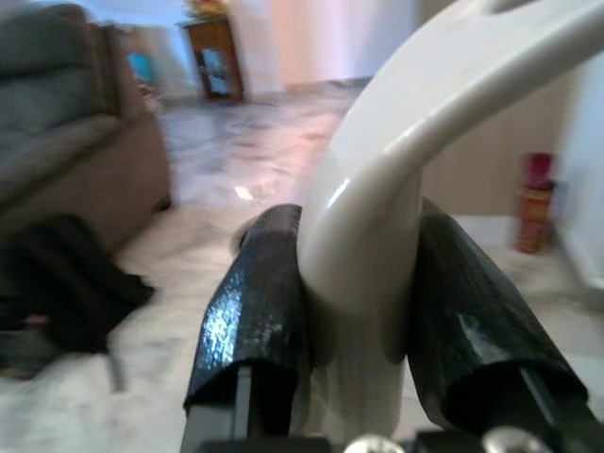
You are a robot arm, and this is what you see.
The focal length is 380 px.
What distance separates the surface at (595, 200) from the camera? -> 0.977 m
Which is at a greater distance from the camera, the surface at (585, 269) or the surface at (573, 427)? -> the surface at (585, 269)
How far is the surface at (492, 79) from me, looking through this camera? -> 0.067 m
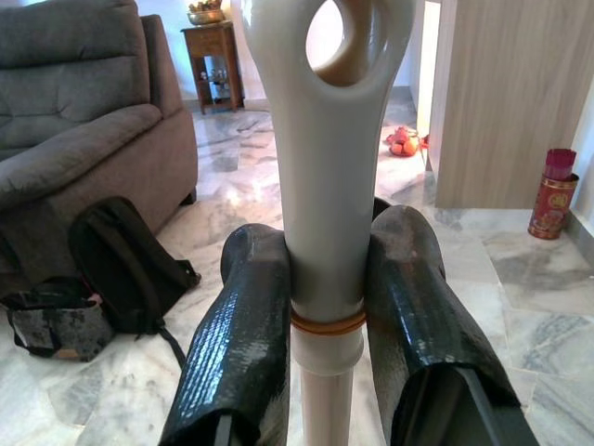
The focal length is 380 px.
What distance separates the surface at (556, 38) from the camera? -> 1.218 m
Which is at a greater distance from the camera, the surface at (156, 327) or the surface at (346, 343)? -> the surface at (156, 327)
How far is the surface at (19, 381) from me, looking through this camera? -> 1.054 m
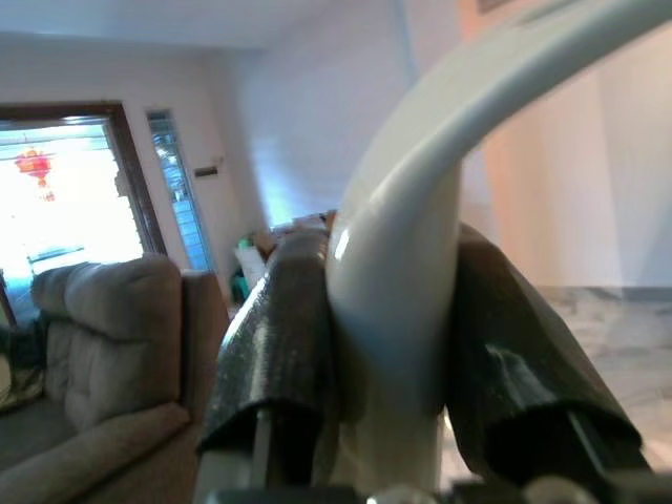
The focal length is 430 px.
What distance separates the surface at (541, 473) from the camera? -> 0.078 m
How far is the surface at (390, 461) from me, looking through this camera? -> 0.078 m
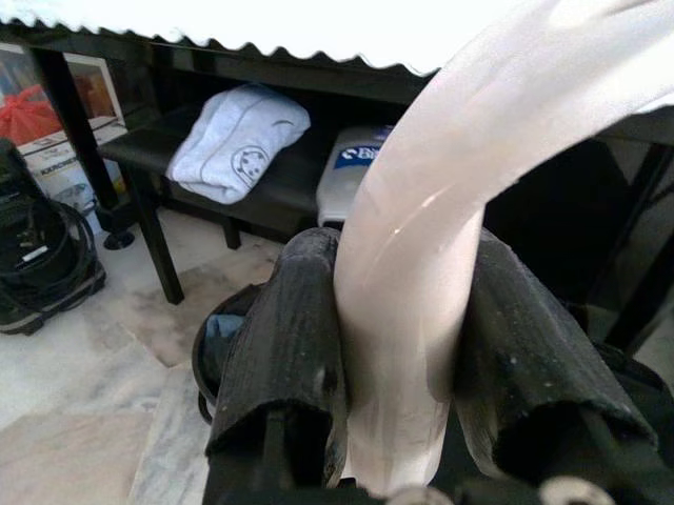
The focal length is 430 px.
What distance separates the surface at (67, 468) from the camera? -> 0.810 m
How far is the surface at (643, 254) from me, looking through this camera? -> 0.834 m
